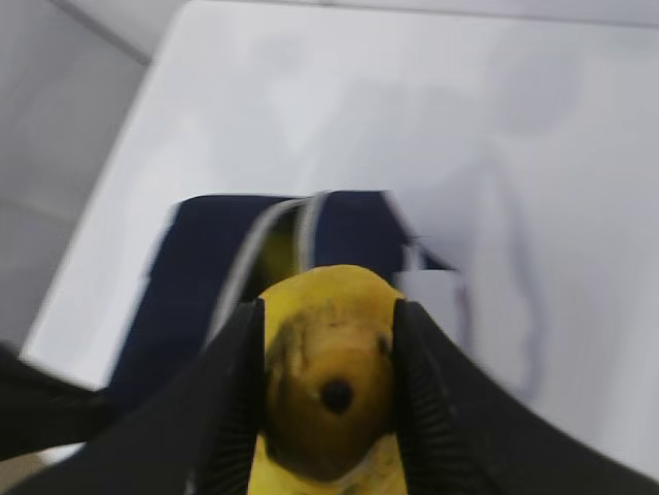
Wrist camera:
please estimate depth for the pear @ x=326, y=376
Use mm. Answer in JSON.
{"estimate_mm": 95}

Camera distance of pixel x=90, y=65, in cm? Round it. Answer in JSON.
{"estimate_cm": 100}

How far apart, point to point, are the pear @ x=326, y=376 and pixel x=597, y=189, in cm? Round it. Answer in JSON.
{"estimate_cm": 36}

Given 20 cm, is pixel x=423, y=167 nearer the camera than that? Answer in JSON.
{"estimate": false}

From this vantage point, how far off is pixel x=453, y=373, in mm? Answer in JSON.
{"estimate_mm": 85}

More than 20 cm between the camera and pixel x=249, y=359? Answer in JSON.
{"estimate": false}

